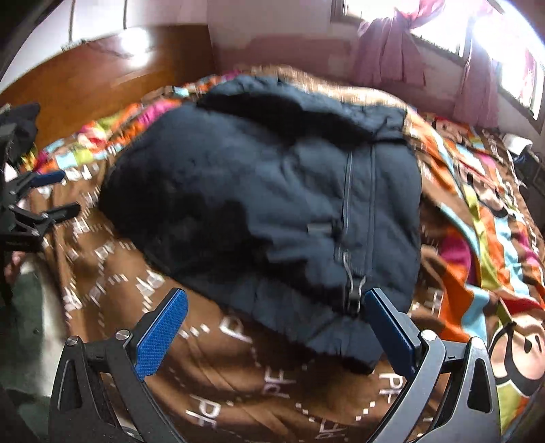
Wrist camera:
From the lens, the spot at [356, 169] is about 259 millimetres away.
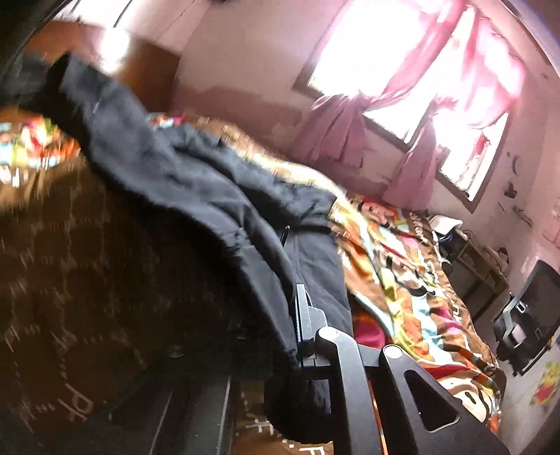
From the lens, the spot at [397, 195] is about 1324 millimetres away.
